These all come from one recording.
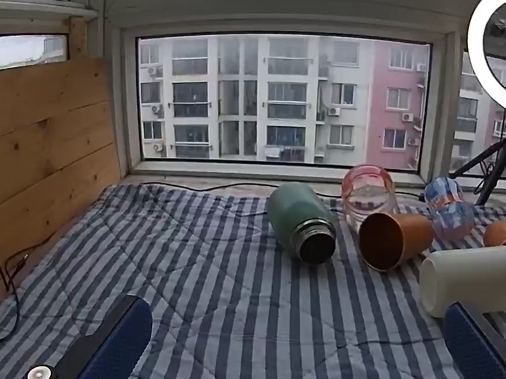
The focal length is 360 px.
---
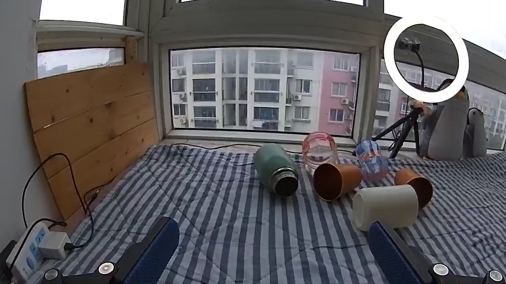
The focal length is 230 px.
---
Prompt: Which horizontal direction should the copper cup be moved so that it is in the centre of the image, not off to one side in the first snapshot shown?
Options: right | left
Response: left

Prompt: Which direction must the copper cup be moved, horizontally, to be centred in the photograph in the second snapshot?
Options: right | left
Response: left

